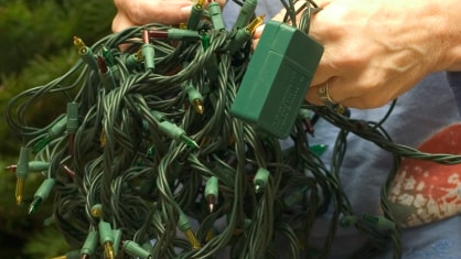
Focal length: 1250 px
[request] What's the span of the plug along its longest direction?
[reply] 2.5 inches
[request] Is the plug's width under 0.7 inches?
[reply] no
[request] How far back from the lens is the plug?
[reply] 29.2 inches
